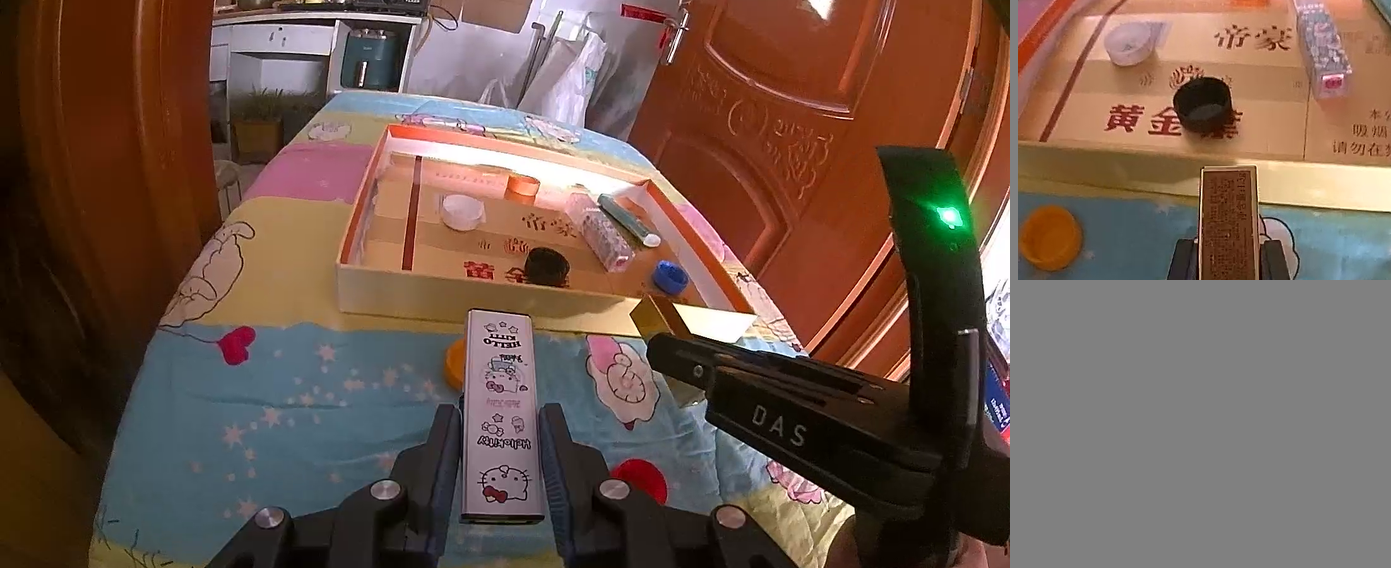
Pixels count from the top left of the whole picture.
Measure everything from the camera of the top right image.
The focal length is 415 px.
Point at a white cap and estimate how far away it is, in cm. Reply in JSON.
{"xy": [1130, 43], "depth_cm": 24.7}
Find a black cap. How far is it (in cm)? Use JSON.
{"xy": [1201, 106], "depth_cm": 21.8}
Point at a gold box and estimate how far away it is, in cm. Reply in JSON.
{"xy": [1227, 256], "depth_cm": 11.3}
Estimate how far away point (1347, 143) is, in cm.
19.7
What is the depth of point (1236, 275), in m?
0.110
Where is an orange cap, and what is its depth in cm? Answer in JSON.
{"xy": [1049, 237], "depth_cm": 17.7}
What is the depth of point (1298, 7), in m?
0.234
